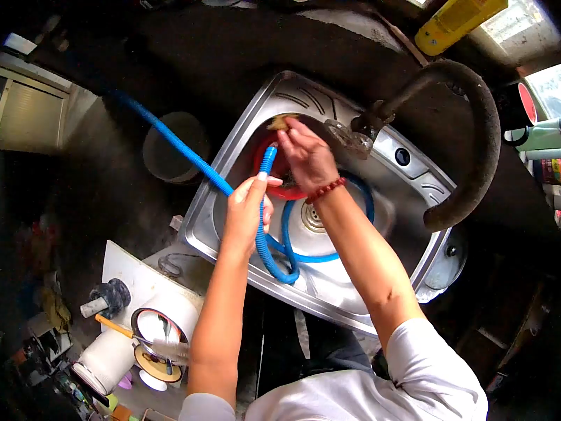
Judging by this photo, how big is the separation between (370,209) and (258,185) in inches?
15.34

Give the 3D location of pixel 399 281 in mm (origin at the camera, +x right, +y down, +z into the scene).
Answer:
(185, 110, 285)

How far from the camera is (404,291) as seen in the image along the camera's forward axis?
27.5 cm

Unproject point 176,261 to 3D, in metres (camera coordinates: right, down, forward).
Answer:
(-0.404, 0.194, 0.747)

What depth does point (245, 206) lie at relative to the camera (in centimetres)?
29.8

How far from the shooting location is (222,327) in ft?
0.884

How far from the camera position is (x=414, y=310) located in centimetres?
24.8

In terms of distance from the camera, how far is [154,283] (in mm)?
546

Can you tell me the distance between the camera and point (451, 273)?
2.275ft

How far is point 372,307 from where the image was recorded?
301 mm

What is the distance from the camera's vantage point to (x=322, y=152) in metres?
0.319

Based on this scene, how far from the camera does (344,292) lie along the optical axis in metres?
0.547

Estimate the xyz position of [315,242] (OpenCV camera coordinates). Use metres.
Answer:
(0.098, 0.088, 0.589)

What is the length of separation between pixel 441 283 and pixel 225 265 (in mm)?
922

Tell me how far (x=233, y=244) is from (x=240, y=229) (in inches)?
0.89
